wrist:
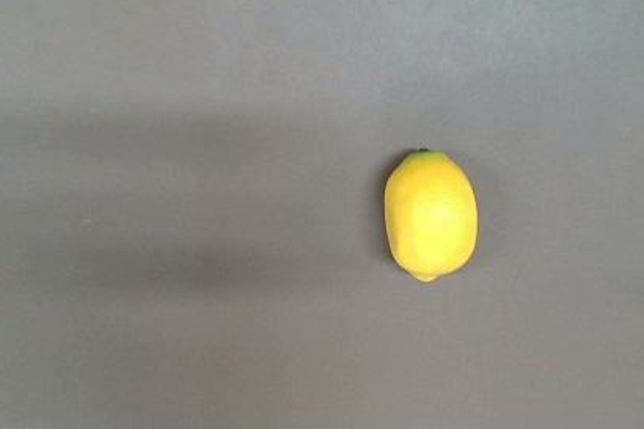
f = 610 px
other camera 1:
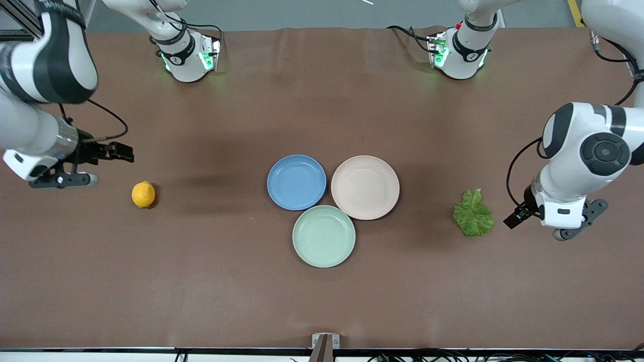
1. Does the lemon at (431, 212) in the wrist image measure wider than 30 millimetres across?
yes
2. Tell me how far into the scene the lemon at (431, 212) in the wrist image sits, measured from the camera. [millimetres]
~384 millimetres
